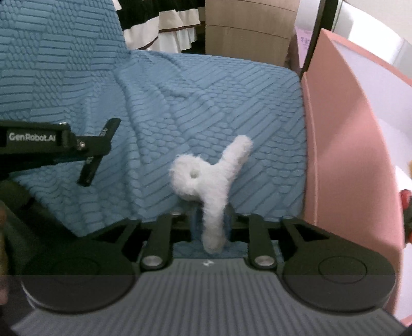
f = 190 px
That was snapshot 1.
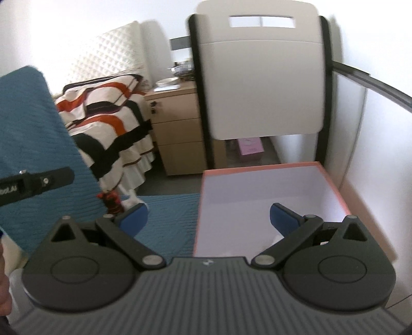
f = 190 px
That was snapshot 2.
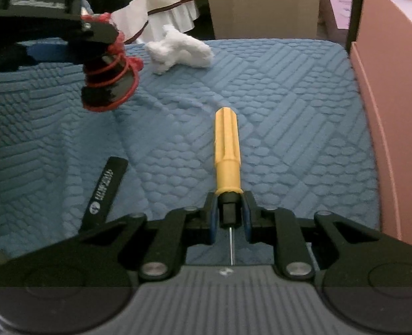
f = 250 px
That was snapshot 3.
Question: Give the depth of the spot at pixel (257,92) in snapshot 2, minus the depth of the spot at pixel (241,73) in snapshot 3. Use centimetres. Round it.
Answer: 13

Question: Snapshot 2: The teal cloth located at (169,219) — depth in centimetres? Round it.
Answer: 50

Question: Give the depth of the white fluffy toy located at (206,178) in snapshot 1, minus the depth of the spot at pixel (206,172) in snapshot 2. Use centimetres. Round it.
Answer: -32

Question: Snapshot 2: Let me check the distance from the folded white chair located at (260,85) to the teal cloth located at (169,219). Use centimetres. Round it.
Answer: 41

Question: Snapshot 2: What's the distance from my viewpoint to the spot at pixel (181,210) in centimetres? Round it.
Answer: 52

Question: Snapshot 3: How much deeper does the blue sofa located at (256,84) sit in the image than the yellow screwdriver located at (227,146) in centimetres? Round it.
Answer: 10

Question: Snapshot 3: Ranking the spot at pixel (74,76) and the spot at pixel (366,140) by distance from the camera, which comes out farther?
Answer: spot at pixel (74,76)

